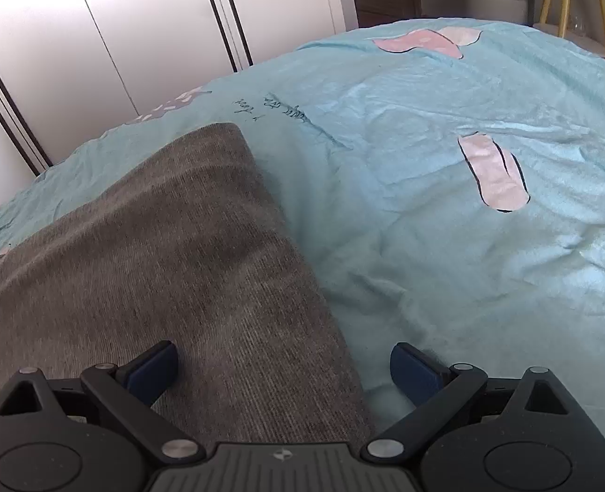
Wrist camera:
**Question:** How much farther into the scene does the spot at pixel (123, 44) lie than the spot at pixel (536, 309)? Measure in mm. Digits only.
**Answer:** 780

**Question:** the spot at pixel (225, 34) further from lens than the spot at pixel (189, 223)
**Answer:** Yes.

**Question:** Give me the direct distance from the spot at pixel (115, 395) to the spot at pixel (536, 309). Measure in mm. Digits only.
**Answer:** 189

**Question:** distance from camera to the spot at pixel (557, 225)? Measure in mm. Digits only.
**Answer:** 182

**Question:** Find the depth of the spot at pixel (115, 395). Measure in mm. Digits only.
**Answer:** 70

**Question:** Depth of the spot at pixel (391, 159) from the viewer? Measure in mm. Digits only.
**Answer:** 247

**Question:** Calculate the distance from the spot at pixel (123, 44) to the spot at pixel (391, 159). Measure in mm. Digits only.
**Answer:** 1146

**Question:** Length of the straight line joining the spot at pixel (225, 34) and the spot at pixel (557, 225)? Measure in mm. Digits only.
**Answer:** 1251

